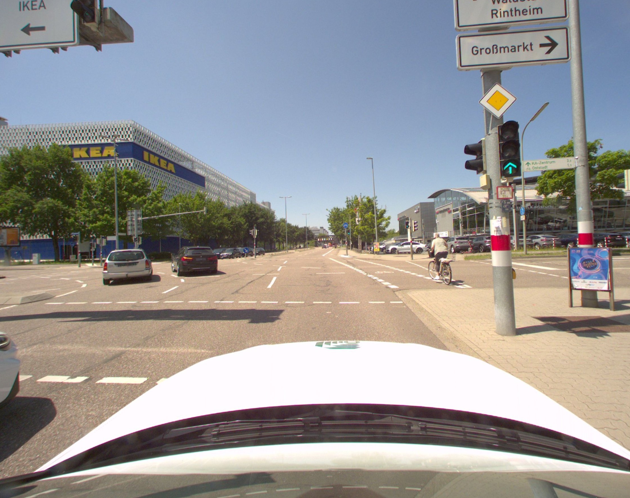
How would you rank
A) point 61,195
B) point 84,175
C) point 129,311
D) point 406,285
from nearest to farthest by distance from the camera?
1. point 129,311
2. point 406,285
3. point 61,195
4. point 84,175

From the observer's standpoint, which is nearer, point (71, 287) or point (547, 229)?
point (71, 287)

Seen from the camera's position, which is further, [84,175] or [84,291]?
[84,175]

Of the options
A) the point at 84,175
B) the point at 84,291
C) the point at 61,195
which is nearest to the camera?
the point at 84,291

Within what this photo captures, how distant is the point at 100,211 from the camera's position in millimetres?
43841

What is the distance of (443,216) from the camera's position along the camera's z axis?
55062 mm

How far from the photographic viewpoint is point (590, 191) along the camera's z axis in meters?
17.9

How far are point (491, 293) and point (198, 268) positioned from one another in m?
12.1

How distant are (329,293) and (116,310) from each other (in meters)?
5.21

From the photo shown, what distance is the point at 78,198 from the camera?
49.0 metres

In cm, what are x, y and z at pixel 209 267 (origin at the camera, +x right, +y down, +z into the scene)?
(-505, 87, 1378)

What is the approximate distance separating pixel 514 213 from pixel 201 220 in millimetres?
48144

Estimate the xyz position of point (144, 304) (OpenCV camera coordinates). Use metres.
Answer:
(-4.37, 1.40, 7.51)

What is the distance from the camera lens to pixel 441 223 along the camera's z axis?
5638cm

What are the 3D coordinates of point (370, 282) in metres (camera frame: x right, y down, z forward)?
(2.05, 1.18, 9.82)

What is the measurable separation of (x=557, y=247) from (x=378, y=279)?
68.5 feet

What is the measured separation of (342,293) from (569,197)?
2160 centimetres

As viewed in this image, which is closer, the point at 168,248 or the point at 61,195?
the point at 61,195

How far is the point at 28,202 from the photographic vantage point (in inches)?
1687

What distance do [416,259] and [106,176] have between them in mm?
48828

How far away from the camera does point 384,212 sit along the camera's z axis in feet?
102

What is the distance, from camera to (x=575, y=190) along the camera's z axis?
1838 centimetres

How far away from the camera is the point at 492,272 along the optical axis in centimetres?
1119
